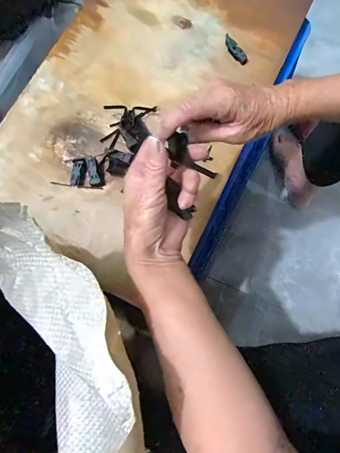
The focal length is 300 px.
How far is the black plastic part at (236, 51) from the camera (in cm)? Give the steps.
Endpoints: (225, 35), (247, 62)
Actual size ≈ 6.3 cm
Apparent size = √((247 − 225)² + (62 − 35)²) = 35 px
Depth = focal length × actual size ÷ apparent size = 300 × 6.3 ÷ 35 = 54.0 cm
